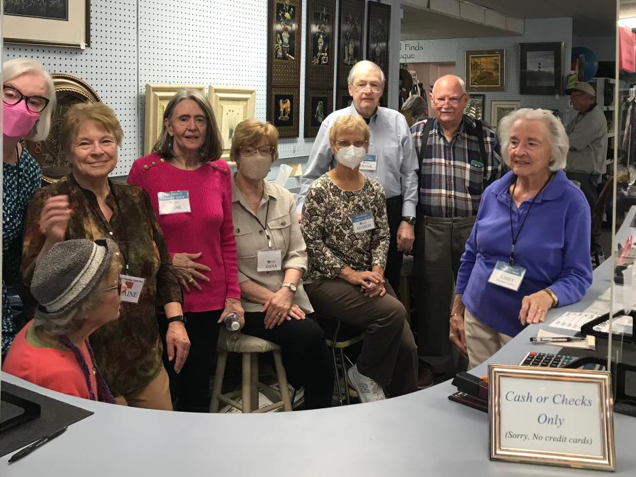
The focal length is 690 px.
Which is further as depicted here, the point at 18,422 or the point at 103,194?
the point at 103,194

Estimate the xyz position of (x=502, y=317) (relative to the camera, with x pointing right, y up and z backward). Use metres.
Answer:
(0.73, -0.31, -2.71)

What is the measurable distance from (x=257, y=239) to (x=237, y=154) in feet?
1.37

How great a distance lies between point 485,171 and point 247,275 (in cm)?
169

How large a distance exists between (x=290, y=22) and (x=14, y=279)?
2.73 metres

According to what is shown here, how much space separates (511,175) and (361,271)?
1.07 metres

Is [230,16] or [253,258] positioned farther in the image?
[230,16]

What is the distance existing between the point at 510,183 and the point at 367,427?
1.48 meters

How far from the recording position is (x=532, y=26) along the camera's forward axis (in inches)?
440

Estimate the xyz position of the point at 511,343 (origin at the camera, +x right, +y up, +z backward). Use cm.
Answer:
(64, -35, -228)

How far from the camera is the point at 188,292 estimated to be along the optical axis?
2971mm

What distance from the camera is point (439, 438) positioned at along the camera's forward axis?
1596mm

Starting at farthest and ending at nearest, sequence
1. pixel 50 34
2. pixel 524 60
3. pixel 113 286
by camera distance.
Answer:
1. pixel 524 60
2. pixel 50 34
3. pixel 113 286

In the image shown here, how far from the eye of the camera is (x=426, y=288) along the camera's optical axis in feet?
13.9

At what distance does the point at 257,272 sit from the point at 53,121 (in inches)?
43.9

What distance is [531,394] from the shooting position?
1535 mm

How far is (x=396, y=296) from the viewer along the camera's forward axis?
417 cm

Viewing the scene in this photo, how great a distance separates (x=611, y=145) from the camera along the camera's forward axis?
36.4 ft

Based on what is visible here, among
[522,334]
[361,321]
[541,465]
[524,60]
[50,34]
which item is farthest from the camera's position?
[524,60]

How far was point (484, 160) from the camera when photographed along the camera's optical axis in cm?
412

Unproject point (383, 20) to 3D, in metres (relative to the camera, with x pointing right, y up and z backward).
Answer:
(0.55, 1.83, -5.79)

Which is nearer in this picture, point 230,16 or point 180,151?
point 180,151

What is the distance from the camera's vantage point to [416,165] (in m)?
4.19
